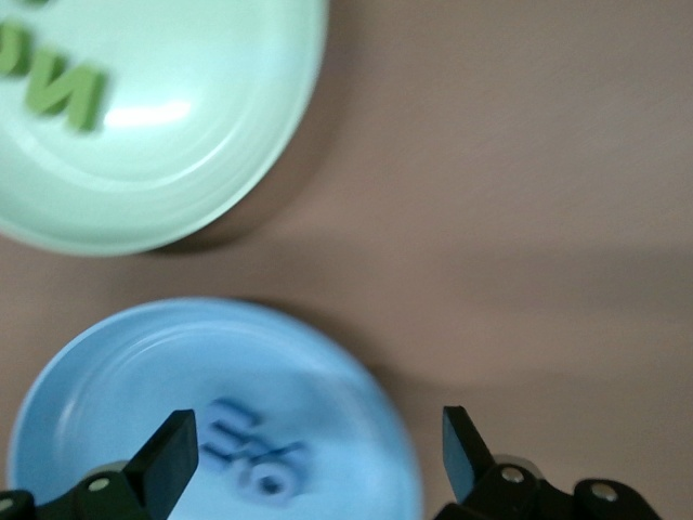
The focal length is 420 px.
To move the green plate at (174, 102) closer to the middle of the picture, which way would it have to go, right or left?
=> right
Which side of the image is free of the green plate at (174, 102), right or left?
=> right
